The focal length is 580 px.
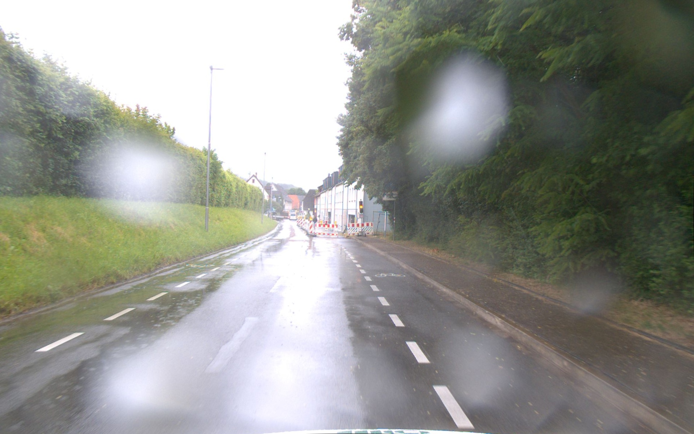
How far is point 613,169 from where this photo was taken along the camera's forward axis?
9723 millimetres

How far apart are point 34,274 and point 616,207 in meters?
10.4

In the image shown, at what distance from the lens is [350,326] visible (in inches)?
321

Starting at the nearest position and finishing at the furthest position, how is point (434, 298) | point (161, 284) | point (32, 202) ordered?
point (434, 298) < point (32, 202) < point (161, 284)

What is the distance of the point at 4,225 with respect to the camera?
36.6 ft

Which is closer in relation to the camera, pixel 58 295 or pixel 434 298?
pixel 58 295

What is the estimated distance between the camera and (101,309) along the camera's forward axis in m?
11.9

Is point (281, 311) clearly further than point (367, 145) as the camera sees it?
No

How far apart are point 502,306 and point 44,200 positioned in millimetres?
12412

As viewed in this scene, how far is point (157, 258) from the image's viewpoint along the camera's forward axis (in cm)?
1623

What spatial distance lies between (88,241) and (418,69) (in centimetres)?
955

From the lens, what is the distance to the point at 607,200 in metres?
11.5

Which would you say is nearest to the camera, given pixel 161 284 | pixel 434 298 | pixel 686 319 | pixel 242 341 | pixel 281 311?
pixel 242 341

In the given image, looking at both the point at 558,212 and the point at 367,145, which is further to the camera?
the point at 367,145

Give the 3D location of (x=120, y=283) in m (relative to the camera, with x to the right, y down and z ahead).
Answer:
(-5.06, 1.46, 12.76)

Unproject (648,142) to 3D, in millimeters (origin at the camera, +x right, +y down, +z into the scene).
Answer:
(3812, -875, 7522)

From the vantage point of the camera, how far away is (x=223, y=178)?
53.0 meters

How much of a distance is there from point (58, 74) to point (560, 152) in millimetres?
15081

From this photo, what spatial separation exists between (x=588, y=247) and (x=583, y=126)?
208 centimetres

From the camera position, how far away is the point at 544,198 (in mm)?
10918

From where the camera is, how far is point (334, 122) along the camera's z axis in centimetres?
3894

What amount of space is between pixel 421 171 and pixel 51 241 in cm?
1906

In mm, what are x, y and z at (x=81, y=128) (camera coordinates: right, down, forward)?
(-8982, -2685, 19302)
